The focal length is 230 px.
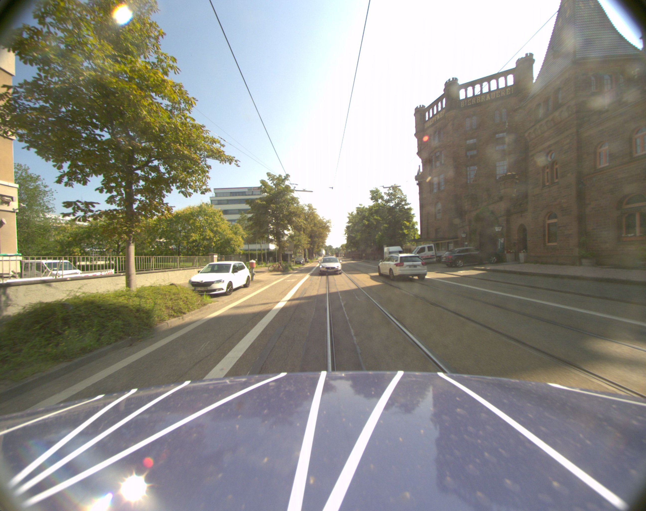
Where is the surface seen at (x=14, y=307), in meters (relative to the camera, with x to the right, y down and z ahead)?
(-8.84, 1.40, 6.47)

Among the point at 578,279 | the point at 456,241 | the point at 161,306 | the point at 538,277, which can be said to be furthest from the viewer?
the point at 456,241

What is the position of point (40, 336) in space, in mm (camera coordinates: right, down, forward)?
(-5102, 1412, 4083)

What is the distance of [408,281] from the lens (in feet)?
41.8

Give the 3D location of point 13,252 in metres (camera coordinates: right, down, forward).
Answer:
(-17.90, -0.31, 13.04)

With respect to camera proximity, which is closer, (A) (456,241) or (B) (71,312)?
(B) (71,312)

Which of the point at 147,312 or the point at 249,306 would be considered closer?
the point at 147,312

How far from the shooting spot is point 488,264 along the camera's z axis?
19.5 m

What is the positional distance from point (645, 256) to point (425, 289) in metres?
10.1

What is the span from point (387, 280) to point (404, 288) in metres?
3.20

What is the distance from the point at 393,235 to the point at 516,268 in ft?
159

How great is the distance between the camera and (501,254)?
19917 mm

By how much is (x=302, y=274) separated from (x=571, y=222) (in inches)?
726

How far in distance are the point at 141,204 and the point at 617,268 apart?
21.1 m

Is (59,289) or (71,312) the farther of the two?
(59,289)

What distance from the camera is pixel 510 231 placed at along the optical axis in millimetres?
19186

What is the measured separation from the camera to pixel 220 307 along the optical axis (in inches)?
324

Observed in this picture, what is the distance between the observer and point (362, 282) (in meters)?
12.8

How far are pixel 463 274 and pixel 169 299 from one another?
16.3 metres

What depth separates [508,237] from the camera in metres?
19.2

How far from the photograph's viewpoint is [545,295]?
835cm

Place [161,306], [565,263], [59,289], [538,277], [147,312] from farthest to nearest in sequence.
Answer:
[565,263] > [538,277] > [59,289] > [161,306] > [147,312]

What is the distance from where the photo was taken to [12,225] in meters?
13.0
